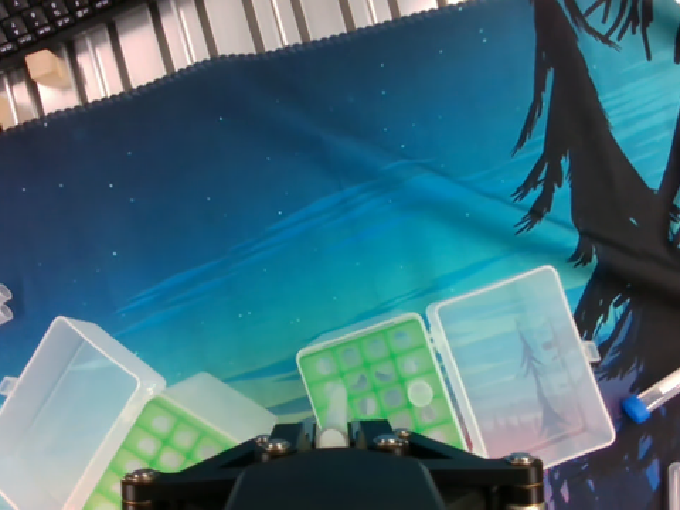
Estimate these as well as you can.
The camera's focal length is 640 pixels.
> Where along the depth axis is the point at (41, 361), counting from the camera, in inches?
18.4 in from the camera.
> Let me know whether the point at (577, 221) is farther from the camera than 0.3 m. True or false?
true
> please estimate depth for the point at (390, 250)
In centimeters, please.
I'd say 54.9 cm.
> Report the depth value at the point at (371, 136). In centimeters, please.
Roughly 55.2 cm from the viewpoint.
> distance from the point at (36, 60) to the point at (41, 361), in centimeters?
I get 25.6 cm.
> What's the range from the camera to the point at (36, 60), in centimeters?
Maybe 54.3 cm.
